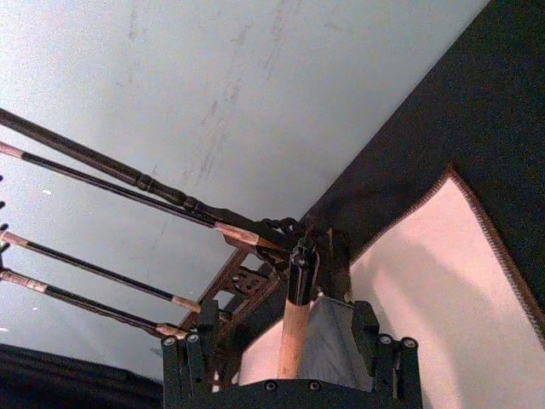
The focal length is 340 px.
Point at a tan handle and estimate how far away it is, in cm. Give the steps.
Location: (295, 314)
Edges: (281, 339), (304, 341)
Span in the image = √((304 − 281)² + (341 − 339)²) = 23 px
Real span ≈ 1.3 cm
Depth = focal length × real span ÷ span in the image = 340 × 1.3 ÷ 23 = 19.2 cm
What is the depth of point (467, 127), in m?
0.257
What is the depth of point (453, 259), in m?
0.216
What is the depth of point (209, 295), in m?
0.370
